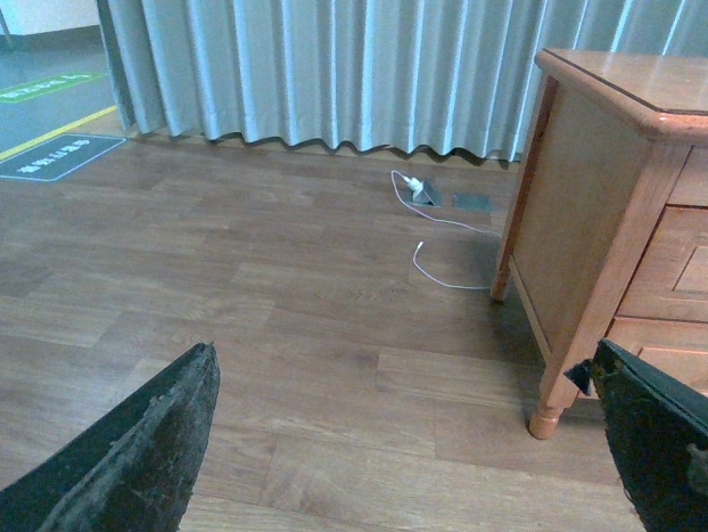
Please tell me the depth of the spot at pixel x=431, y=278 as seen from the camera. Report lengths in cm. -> 110.5
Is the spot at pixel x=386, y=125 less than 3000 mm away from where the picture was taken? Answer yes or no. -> Yes
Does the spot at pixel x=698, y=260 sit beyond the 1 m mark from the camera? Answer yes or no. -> No
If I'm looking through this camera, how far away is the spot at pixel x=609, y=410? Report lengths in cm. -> 9.1
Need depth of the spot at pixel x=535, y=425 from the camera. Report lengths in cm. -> 71.2
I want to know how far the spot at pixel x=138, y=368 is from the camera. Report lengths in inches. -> 32.6
